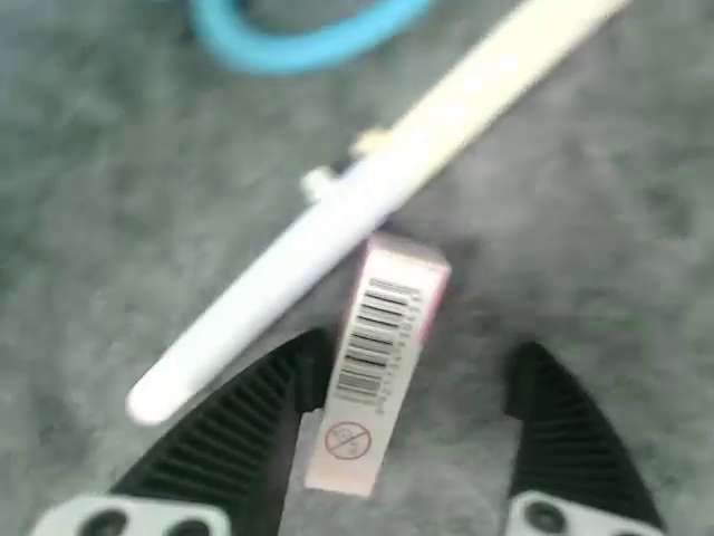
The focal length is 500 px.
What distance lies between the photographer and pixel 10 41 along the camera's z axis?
0.096m

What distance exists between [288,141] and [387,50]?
2.6 cm

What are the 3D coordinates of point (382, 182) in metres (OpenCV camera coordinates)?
(0.003, -0.016, 0.094)

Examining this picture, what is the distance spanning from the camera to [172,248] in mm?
110

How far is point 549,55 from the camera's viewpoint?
8.9 cm

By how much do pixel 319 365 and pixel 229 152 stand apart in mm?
49

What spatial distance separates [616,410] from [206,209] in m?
0.106

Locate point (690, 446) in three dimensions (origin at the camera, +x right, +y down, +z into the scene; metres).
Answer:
(0.079, 0.043, 0.123)

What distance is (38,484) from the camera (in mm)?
134

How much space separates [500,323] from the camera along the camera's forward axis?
114mm

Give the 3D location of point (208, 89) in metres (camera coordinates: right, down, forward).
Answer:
(-0.031, -0.035, 0.098)

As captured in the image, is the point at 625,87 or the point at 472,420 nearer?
the point at 625,87

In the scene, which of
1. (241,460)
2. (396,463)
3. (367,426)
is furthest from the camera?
(396,463)

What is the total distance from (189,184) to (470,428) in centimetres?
8.7

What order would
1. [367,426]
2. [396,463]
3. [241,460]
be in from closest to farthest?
[241,460] < [367,426] < [396,463]

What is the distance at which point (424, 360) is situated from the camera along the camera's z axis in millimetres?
119

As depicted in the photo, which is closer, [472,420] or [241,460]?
[241,460]

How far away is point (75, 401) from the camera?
0.410ft

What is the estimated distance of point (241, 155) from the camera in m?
0.103

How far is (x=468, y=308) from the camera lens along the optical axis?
114mm

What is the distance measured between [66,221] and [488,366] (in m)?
0.099

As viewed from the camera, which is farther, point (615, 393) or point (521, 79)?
point (615, 393)

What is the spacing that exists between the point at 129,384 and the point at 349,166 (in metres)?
0.076
